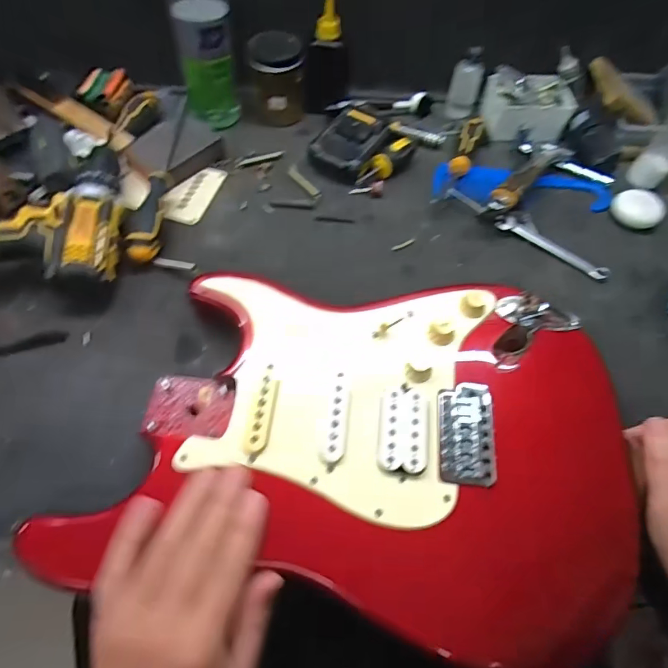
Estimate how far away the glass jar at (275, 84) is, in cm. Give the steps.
Edge pixels: (275, 30), (275, 127)
Real size across the line of sight ≈ 12.8 cm
Size in the image = 127 - 30 = 97 px
Focal length ≈ 440 px
Distance = focal length · real size / size in the image = 440 · 12.8 / 97 = 58.1 cm
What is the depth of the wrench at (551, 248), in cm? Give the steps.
Edge pixels: (501, 217), (609, 274)
Real size across the line of sight ≈ 14.1 cm
Size in the image = √((609 - 501)² + (274 - 217)²) = 122 px
Distance = focal length · real size / size in the image = 440 · 14.1 / 122 = 50.9 cm
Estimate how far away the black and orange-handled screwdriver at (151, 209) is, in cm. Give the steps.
Edge pixels: (186, 92), (153, 261)
Real size across the line of sight ≈ 20.2 cm
Size in the image = √((186 - 153)² + (261 - 92)²) = 172 px
Distance = focal length · real size / size in the image = 440 · 20.2 / 172 = 51.7 cm
